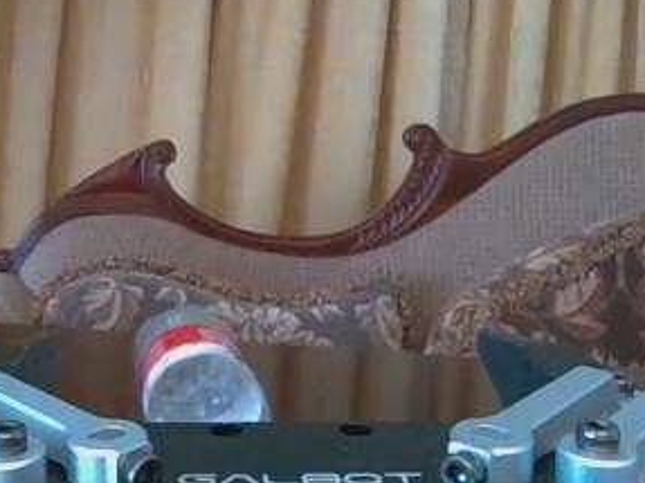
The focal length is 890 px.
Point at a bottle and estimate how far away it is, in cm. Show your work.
Location: (194, 376)
Opposite edges: (135, 365), (248, 365)
Size in pixels = 248 - 135 = 113 px
True size ~ 6.3 cm
Distance = focal length * true size / size in pixels = 890 * 6.3 / 113 = 49.6 cm
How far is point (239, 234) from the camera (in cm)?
188.5
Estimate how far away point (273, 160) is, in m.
2.41
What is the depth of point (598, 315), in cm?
162.3
